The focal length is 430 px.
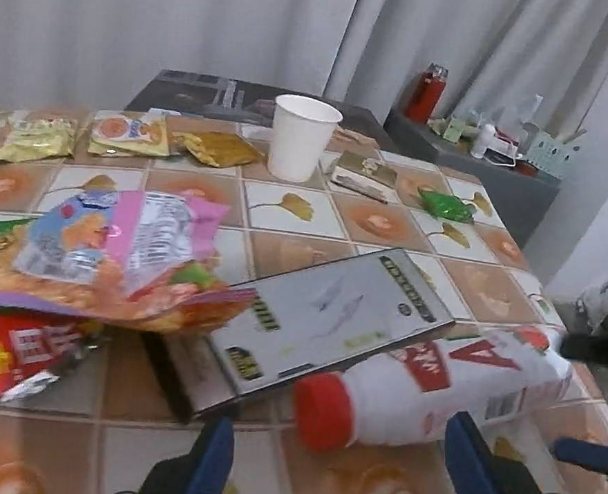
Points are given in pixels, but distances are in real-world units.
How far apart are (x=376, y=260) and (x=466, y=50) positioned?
1201 mm

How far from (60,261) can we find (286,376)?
152 mm

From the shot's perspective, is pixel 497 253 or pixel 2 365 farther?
pixel 497 253

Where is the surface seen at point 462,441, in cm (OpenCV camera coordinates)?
(4.1, 5.0, 9.6)

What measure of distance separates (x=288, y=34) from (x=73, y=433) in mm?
1095

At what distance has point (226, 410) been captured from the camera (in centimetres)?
20.8

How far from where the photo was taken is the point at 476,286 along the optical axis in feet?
1.318

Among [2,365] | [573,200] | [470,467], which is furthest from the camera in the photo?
[573,200]

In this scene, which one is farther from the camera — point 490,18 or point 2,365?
point 490,18

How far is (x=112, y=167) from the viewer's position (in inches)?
15.91

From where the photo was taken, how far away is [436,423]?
202 mm

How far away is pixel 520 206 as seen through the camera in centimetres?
121.8

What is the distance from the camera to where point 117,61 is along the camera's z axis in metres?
0.980

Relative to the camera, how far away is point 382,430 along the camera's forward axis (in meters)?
0.196

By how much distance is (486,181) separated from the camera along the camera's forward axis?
1123mm

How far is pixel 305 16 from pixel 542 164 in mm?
858

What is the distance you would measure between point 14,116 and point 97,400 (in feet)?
1.549

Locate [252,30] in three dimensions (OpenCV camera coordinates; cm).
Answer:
(-14.3, -58.6, 103.0)

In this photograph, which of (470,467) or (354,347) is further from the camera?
(354,347)

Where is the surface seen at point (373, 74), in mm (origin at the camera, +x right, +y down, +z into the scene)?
(185, -492, 1120)

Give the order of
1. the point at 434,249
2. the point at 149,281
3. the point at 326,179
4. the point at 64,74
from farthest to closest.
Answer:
the point at 64,74
the point at 326,179
the point at 434,249
the point at 149,281

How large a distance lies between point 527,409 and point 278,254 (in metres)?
0.225

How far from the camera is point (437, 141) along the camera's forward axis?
3.609 feet
